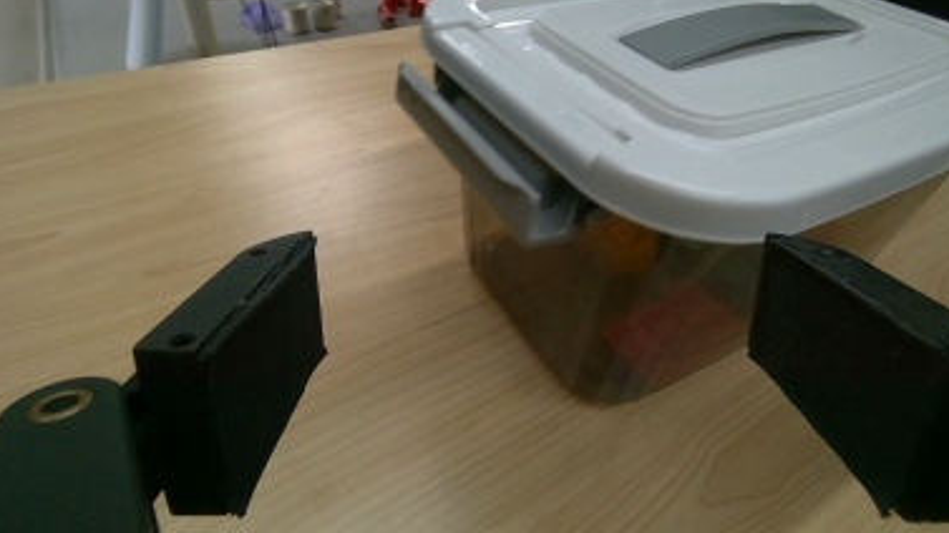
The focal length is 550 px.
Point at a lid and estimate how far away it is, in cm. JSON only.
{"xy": [738, 99], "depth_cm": 17.2}
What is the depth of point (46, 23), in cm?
196.9
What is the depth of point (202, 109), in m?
0.396
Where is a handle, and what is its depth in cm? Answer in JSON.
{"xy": [537, 204], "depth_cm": 15.3}
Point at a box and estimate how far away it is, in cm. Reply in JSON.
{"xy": [683, 109], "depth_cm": 16.4}
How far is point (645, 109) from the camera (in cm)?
16.8
